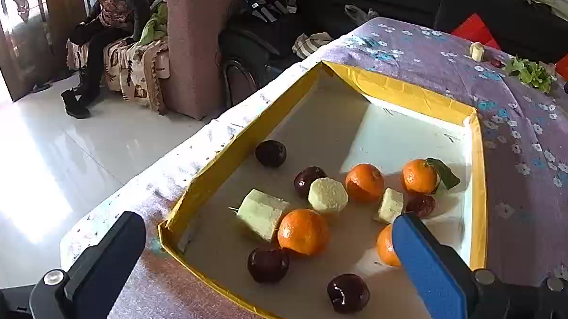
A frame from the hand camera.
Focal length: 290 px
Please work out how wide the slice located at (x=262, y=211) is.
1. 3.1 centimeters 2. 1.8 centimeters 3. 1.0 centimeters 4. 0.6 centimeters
1. 3.1 centimeters
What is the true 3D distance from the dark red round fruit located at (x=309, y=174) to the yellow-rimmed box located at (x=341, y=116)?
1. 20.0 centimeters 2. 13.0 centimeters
2. 13.0 centimeters
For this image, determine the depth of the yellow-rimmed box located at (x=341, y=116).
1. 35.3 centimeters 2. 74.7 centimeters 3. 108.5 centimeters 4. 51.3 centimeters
1. 35.3 centimeters
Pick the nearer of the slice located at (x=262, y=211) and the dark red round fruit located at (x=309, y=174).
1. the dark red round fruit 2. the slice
2. the slice
